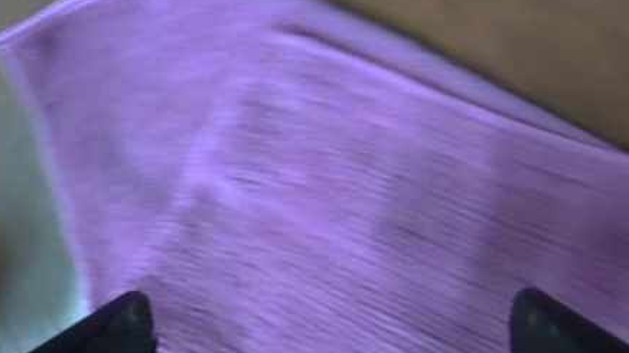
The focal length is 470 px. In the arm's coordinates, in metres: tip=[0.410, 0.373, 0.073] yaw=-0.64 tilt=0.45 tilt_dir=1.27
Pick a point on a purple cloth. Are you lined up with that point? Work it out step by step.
Purple cloth: at (310, 186)
Spot straight below the gripper: (359, 250)
Offset right in the picture ≈ -0.017 m
Offset up in the picture ≈ 0.023 m
Picture right, in the arm's axes = (cos(yaw), sin(yaw)) = (cos(-0.64), sin(-0.64)) = (0.802, -0.597)
Picture up, in the arm's axes = (-sin(yaw), cos(yaw)) = (0.597, 0.802)
Move = offset right × picture right + offset up × picture up = -0.017 × (0.802, -0.597) + 0.023 × (0.597, 0.802) = (0.000, 0.029) m
Goal = tip + move = (0.410, 0.373) + (0.000, 0.029) = (0.410, 0.402) m
Distance to move = √(0.000² + 0.029²) = 0.029 m
Lined up (within 0.02 m)? 0.029 ≥ 0.02, so no
